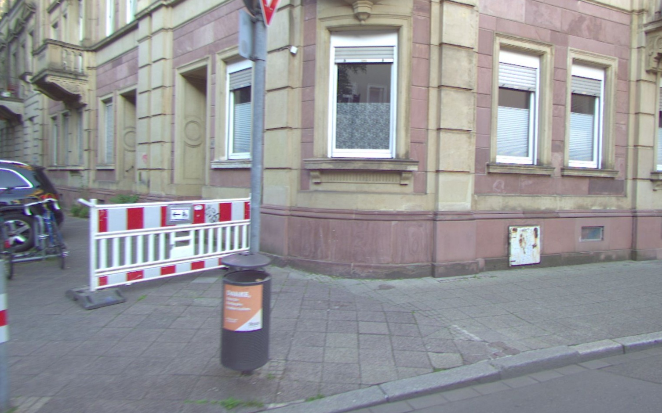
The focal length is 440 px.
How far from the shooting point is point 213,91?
856cm

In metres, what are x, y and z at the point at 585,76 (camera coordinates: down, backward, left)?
(-2.28, -7.71, -4.63)

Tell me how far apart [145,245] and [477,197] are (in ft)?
19.7

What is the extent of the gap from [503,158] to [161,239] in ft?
21.7

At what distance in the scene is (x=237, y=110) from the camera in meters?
8.48

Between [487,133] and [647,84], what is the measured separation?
12.5 ft

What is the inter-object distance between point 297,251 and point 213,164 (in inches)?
115

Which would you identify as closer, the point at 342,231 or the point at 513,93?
the point at 342,231

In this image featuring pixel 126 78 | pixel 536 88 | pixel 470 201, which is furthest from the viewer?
pixel 126 78

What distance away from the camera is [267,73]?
10.7 feet

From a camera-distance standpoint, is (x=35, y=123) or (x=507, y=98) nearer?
(x=507, y=98)

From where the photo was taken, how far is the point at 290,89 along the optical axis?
6.68 metres

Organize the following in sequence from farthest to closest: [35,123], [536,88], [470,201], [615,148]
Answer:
[35,123] → [615,148] → [536,88] → [470,201]

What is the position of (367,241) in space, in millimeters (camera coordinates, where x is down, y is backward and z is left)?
(478, -6224, -525)

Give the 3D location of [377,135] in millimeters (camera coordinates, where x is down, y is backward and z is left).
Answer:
(-1035, -6577, -715)

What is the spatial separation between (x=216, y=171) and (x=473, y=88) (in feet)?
16.3

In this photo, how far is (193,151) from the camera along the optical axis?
9960 millimetres

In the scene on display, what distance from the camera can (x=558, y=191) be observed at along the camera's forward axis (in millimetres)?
7436

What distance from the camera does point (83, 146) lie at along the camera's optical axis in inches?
553

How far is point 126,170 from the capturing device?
12.5 metres

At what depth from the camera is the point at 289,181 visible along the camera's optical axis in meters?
6.77

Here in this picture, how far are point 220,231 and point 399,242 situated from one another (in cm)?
371

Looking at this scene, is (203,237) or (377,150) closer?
(377,150)
